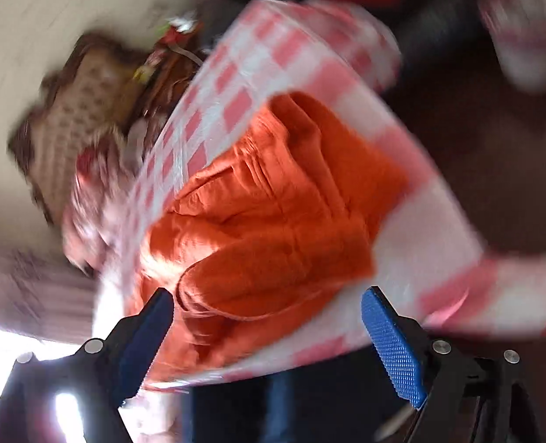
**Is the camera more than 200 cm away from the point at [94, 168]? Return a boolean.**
False

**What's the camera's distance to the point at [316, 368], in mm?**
267 mm.

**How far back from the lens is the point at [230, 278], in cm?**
15.4 cm.

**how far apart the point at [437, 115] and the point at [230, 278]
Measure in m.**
0.838 m.

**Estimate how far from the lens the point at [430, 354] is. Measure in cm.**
6.5 cm.

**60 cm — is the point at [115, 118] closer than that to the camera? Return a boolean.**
False

